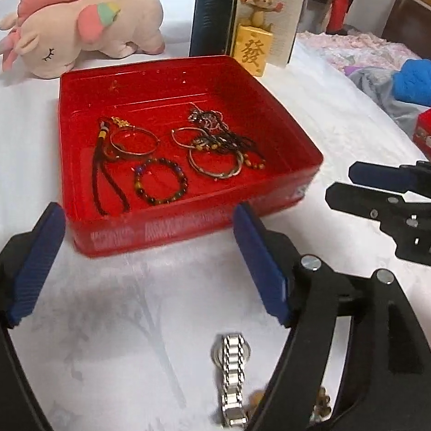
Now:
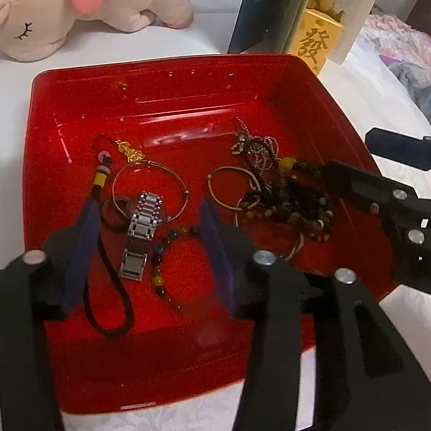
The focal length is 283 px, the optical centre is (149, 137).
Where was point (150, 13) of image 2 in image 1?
[132, 44]
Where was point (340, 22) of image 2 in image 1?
[271, 32]
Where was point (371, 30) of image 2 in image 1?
[345, 50]
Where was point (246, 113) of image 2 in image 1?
[200, 99]
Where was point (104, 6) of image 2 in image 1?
[101, 38]
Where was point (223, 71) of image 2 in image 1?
[179, 70]
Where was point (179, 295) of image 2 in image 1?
[154, 195]
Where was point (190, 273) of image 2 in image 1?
[160, 183]
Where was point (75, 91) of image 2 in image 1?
[85, 85]
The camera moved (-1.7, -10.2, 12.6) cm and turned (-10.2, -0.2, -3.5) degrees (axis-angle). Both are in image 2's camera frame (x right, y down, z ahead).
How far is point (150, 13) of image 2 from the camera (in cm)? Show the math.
In image 1: (132, 44)
Lens distortion: too large to triangulate
Depth: about 35.6 cm
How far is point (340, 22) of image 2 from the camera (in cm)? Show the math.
In image 1: (271, 32)
Lens distortion: too large to triangulate
Depth: about 29.0 cm
